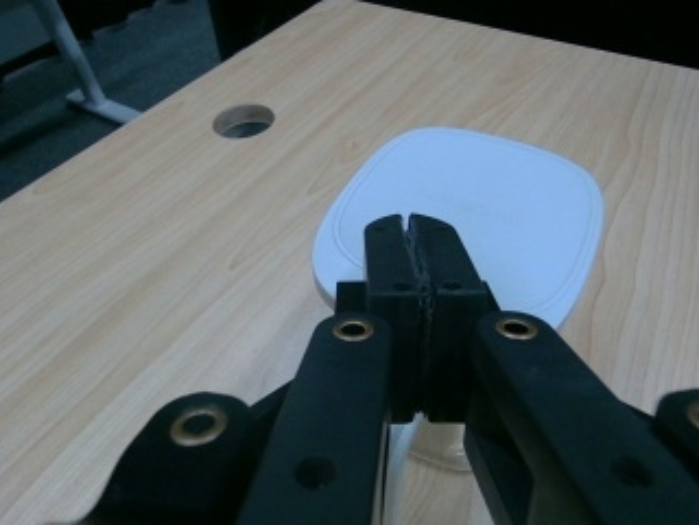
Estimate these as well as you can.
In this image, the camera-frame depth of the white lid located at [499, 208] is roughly 12.7 cm.
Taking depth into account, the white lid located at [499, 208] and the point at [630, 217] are 21.3 cm apart.
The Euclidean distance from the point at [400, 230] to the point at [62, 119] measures 189.6 cm.
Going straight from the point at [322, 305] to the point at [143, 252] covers 12.1 cm.
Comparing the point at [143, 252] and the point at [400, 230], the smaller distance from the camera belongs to the point at [400, 230].
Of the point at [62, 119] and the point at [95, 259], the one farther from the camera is the point at [62, 119].
